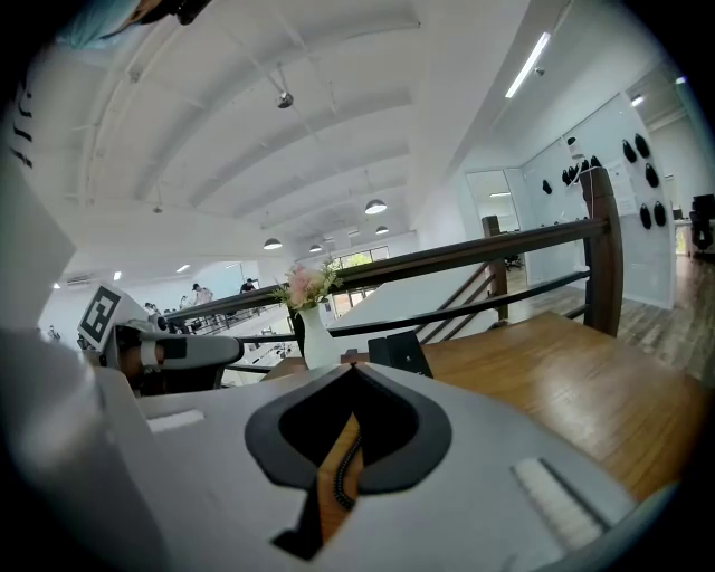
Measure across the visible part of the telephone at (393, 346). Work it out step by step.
Real span ~ 17.0 cm
Endpoints: (368, 340), (424, 354)
Apparent span = sqrt((424 - 368)**2 + (354 - 340)**2) = 58 px
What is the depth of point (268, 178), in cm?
374.1
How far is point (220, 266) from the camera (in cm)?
494.6
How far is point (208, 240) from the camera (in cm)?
414.9
